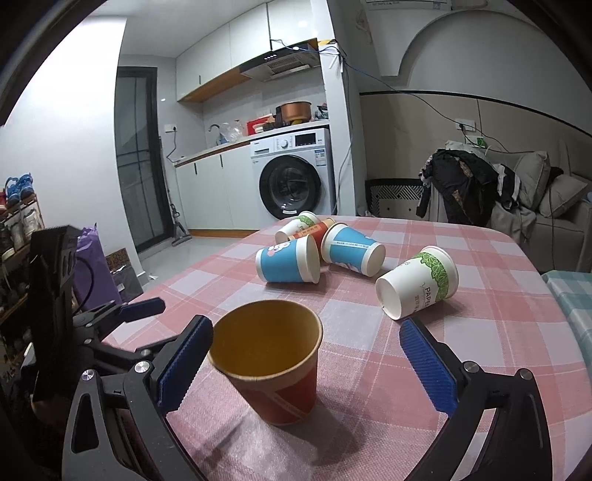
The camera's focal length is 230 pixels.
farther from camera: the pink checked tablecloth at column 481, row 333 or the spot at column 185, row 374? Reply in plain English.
The pink checked tablecloth at column 481, row 333, I'd say.
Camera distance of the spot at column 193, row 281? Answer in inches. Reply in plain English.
About 15.3 in from the camera.
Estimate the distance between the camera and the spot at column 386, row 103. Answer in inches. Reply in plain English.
Estimated at 59.9 in.
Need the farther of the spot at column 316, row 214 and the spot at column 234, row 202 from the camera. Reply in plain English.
the spot at column 234, row 202
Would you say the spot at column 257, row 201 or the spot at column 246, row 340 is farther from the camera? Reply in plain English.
the spot at column 257, row 201
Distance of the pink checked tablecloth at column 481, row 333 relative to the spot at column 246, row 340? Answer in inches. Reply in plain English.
Around 9.7 in.
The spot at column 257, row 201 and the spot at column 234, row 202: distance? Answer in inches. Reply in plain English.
approx 11.6 in
